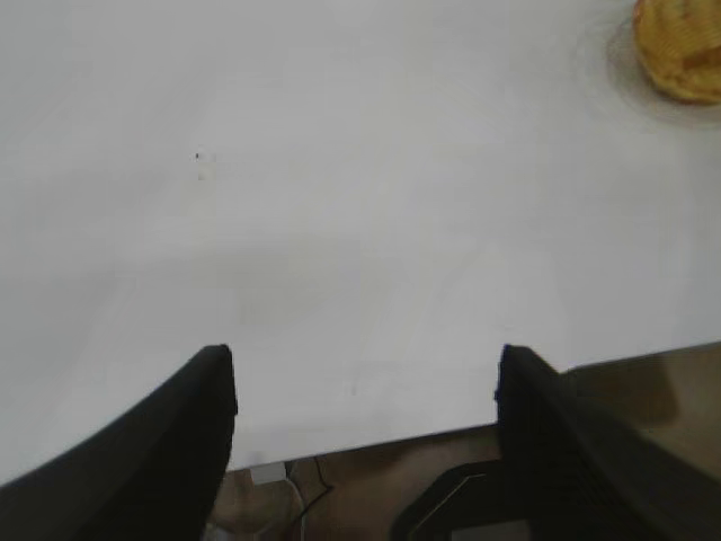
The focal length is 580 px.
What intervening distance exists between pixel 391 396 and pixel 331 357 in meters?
0.044

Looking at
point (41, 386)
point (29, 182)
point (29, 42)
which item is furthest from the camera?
point (29, 42)

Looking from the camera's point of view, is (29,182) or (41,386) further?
(29,182)

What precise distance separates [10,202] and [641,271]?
0.431 meters

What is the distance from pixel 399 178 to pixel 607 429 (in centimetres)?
33.4

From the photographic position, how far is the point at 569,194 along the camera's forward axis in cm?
40.7

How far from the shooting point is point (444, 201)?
0.406 metres

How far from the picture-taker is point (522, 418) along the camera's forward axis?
11.0 centimetres

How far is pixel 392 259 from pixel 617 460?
31.0 centimetres

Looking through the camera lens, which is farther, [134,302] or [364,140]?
[364,140]

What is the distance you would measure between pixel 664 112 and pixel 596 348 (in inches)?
7.56

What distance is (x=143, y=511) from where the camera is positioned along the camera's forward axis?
7.3cm

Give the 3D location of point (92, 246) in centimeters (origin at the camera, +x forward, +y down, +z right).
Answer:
(39.4, -0.6, -18.5)

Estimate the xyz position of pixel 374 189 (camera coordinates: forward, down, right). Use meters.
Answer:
(0.409, -0.046, 0.005)

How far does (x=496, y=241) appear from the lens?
39.3 cm

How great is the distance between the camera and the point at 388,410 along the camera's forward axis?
0.352 m

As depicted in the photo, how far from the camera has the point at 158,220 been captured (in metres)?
0.401

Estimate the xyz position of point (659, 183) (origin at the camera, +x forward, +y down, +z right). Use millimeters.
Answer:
(410, -51, 204)

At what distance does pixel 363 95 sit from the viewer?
1.446ft

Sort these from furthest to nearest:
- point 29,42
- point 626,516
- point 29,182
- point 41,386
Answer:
point 29,42, point 29,182, point 41,386, point 626,516

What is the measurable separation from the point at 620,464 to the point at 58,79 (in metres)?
0.484

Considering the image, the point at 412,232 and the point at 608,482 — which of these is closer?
the point at 608,482

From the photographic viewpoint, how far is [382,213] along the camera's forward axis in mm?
402
